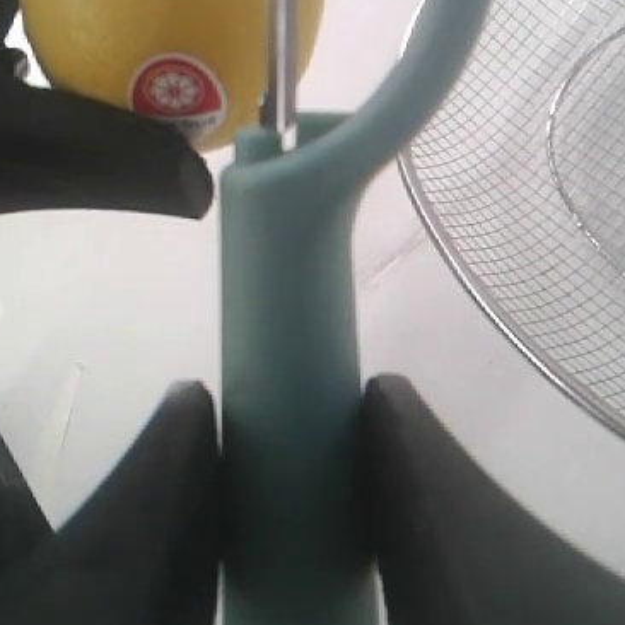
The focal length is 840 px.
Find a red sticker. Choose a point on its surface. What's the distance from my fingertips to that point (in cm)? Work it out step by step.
Where the fingertips would meet: pixel (267, 456), depth: about 12.0 cm
Red sticker: pixel (176, 89), depth: about 15.6 cm
Ahead = object depth - fingertip depth = 15.6 - 12.0 = 3.6 cm
Right of the fingertips: about -1.7 cm
Down from the fingertips: about -5.9 cm
Straight-line distance = sqrt(ahead^2 + right^2 + down^2) = sqrt(3.6^2 + (-1.7)^2 + (-5.9)^2) = 7.1 cm
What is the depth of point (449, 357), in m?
0.38
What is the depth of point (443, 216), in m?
0.40
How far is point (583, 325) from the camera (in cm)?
35.2
